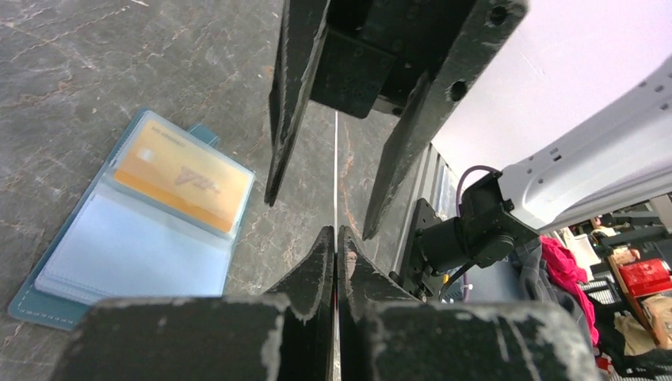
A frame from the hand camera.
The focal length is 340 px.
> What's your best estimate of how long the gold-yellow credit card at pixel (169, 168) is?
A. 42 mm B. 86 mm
B
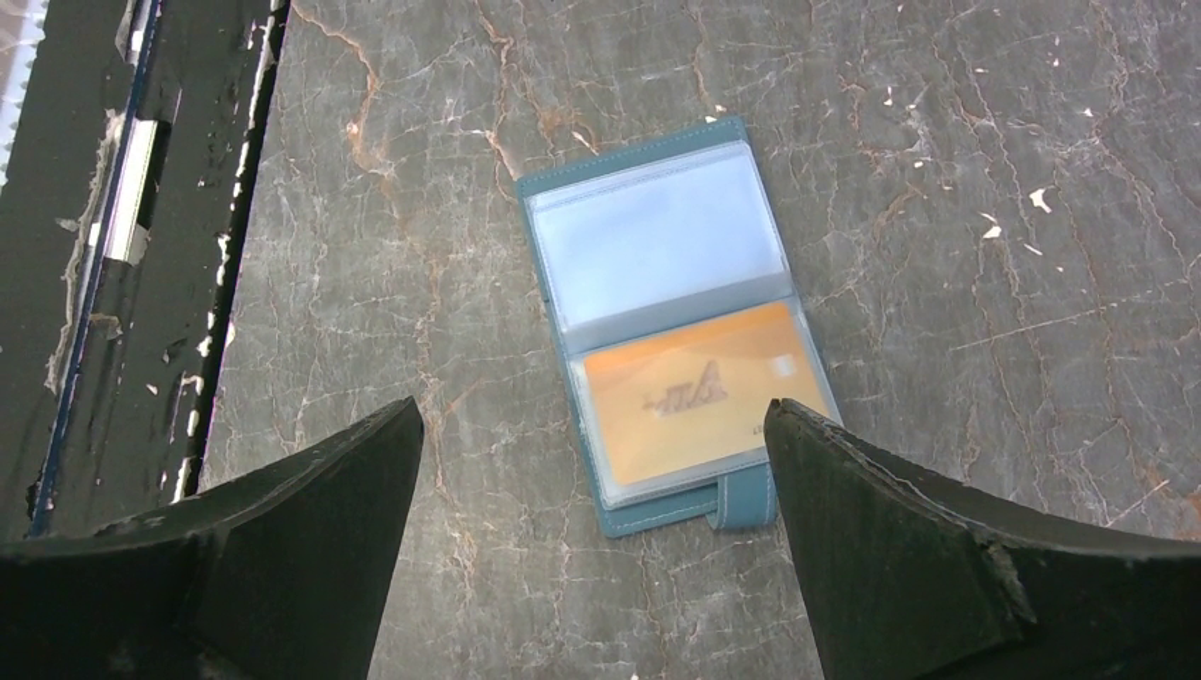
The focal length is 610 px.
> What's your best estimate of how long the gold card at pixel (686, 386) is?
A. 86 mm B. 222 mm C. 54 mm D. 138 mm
A
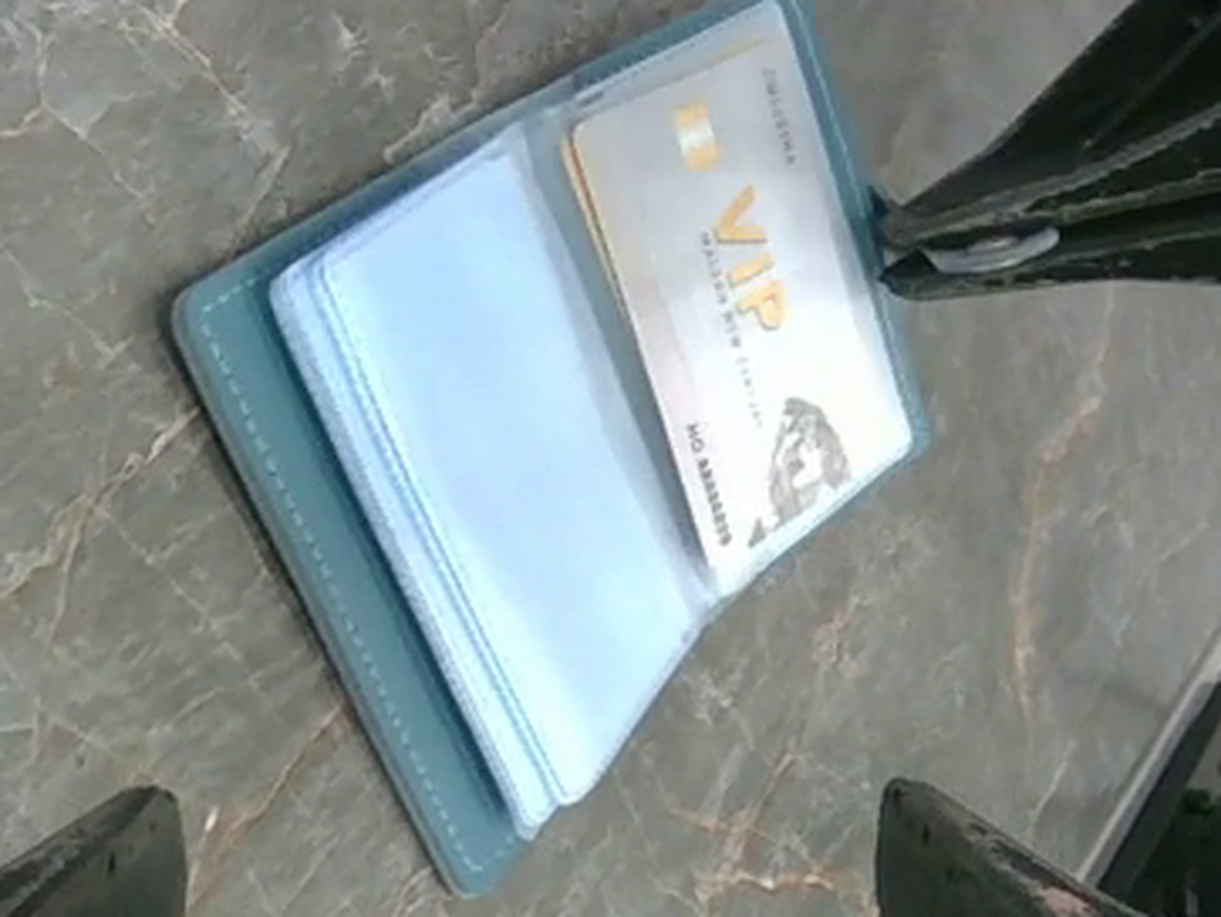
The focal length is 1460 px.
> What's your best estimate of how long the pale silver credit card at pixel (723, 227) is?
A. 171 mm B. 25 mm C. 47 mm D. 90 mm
D
